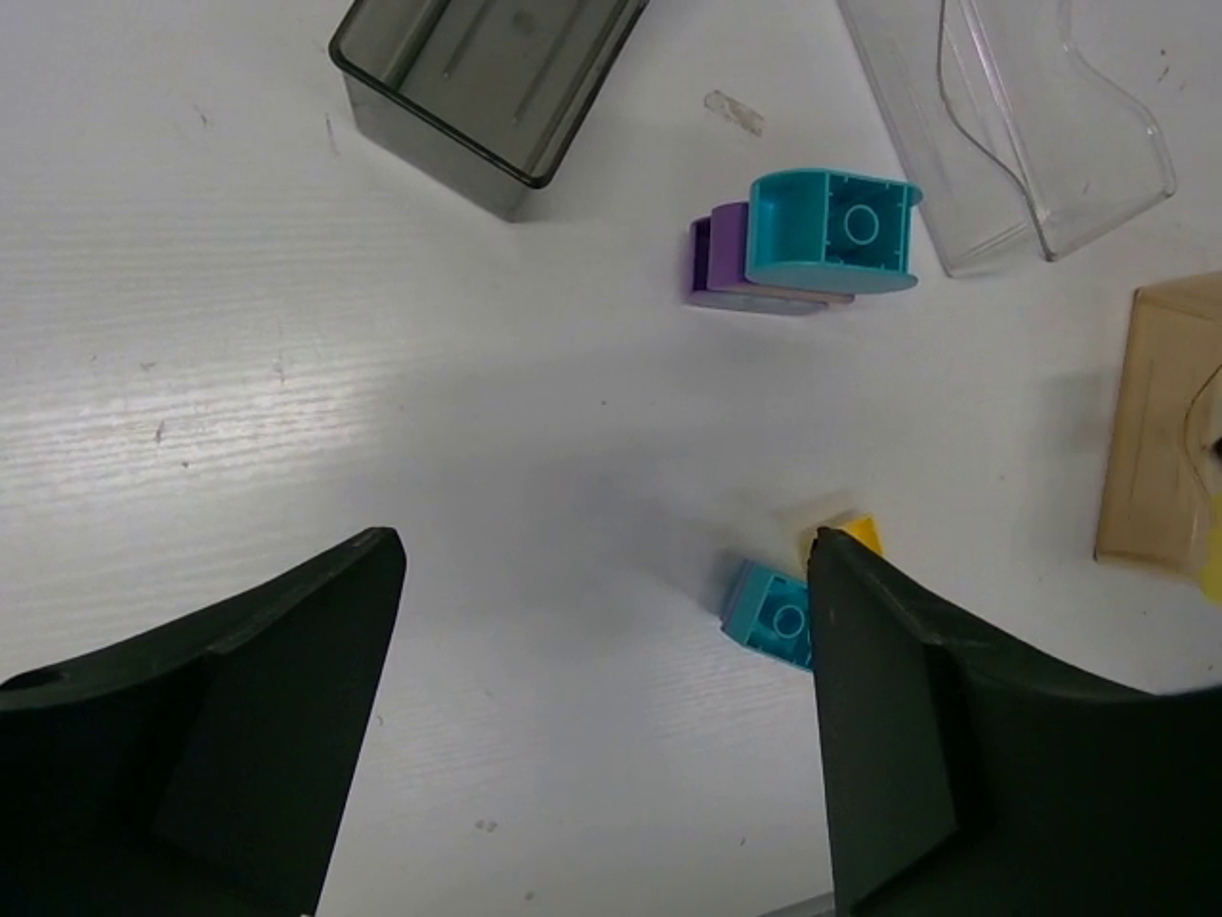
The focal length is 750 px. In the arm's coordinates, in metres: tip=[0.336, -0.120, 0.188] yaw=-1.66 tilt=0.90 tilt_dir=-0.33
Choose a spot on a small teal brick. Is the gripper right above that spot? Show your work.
Small teal brick: at (768, 612)
Going straight down, the gripper lands at: (480, 497)
Gap right in the image ≈ 0.106 m
Gap up in the image ≈ -0.043 m
Image right, in the arm's axes = (cos(yaw), sin(yaw)) = (cos(-1.66), sin(-1.66)) = (-0.089, -0.996)
Image up, in the arm's axes = (-sin(yaw), cos(yaw)) = (0.996, -0.089)
Move = gap right × image right + gap up × image up = 0.106 × (-0.089, -0.996) + (-0.043) × (0.996, -0.089) = (-0.052, -0.102) m
Goal = tip + move = (0.336, -0.120) + (-0.052, -0.102) = (0.284, -0.222) m
Length of the move = √((-0.052)² + (-0.102)²) = 0.114 m
Lined up (within 0.02 m)? 0.114 ≥ 0.02, so no
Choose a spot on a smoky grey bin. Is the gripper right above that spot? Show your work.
Smoky grey bin: at (487, 86)
Going straight down, the gripper lands at: (480, 497)
Gap right in the image ≈ 0.001 m
Gap up in the image ≈ 0.169 m
Image right, in the arm's axes = (cos(yaw), sin(yaw)) = (cos(-1.66), sin(-1.66)) = (-0.089, -0.996)
Image up, in the arm's axes = (-sin(yaw), cos(yaw)) = (0.996, -0.089)
Move = gap right × image right + gap up × image up = 0.001 × (-0.089, -0.996) + 0.169 × (0.996, -0.089) = (0.168, -0.016) m
Goal = tip + move = (0.336, -0.120) + (0.168, -0.016) = (0.504, -0.136) m
Length of the move = √(0.168² + (-0.016)²) = 0.169 m
Lined up (within 0.02 m)? 0.169 ≥ 0.02, so no
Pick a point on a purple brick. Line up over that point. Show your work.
Purple brick: at (716, 258)
Going straight down, the gripper lands at: (480, 497)
Gap right in the image ≈ 0.083 m
Gap up in the image ≈ 0.094 m
Image right, in the arm's axes = (cos(yaw), sin(yaw)) = (cos(-1.66), sin(-1.66)) = (-0.089, -0.996)
Image up, in the arm's axes = (-sin(yaw), cos(yaw)) = (0.996, -0.089)
Move = gap right × image right + gap up × image up = 0.083 × (-0.089, -0.996) + 0.094 × (0.996, -0.089) = (0.086, -0.091) m
Goal = tip + move = (0.336, -0.120) + (0.086, -0.091) = (0.422, -0.211) m
Length of the move = √(0.086² + (-0.091)²) = 0.125 m
Lined up already (within 0.02 m)? 0.125 ≥ 0.02, so no
